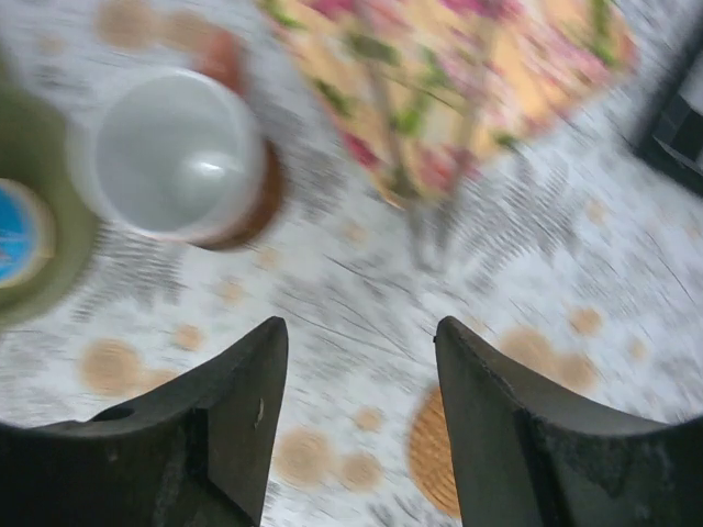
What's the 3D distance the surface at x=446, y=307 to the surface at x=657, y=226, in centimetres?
17.0 cm
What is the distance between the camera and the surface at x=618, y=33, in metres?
0.336 m
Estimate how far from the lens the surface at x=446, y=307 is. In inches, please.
13.3 in
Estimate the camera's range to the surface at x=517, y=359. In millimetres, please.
340 mm
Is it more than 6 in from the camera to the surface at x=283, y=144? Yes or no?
Yes
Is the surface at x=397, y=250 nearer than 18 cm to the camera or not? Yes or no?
No
